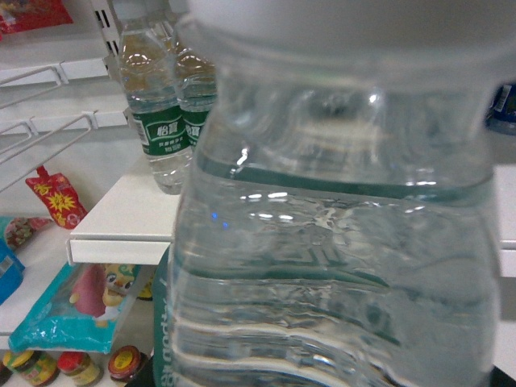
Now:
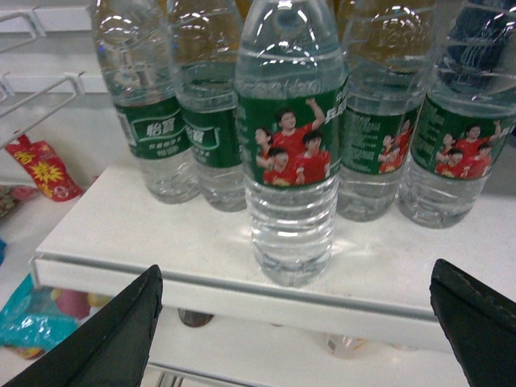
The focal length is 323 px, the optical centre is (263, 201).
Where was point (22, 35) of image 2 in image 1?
[49, 84]
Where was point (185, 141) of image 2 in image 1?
[185, 140]
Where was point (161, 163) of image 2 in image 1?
[168, 158]
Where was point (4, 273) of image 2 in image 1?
[24, 290]
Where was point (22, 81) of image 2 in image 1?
[45, 122]
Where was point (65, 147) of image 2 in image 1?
[77, 178]
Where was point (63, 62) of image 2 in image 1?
[80, 104]
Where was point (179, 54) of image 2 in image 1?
[180, 73]
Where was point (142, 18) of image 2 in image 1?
[154, 52]
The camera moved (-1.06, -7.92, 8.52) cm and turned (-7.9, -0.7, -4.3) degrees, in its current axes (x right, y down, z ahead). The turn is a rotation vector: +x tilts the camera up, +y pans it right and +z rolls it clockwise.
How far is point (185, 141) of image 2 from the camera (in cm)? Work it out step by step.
Same point in image 1: (185, 140)
Lens distortion: small
Corrected for the turn = (185, 140) rotated by (7.9, 0.7, 4.3) degrees = (193, 87)
Disparity in y = 87 − 141 = -54 px
Pixels from centre = 87 − 201 = -114 px
Depth = (focal length × move down − pixels from centre × move ahead) / disparity = (323 × (-7.92) − (-114) × 8.52) / (-54) = (-2558.16 − (-971.28)) / (-54) = -1586.88 / (-54) = 29.4 cm
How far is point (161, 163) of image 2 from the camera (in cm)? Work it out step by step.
Same point in image 1: (168, 158)
Lens distortion: small
Corrected for the turn = (168, 158) rotated by (7.9, 0.7, 4.3) degrees = (175, 105)
Disparity in y = 105 − 163 = -58 px
Pixels from centre = 105 − 201 = -96 px
Depth = (focal length × move down − pixels from centre × move ahead) / disparity = (323 × (-7.92) − (-96) × 8.52) / (-58) = (-2558.16 − (-817.92)) / (-58) = -1740.24 / (-58) = 30.0 cm
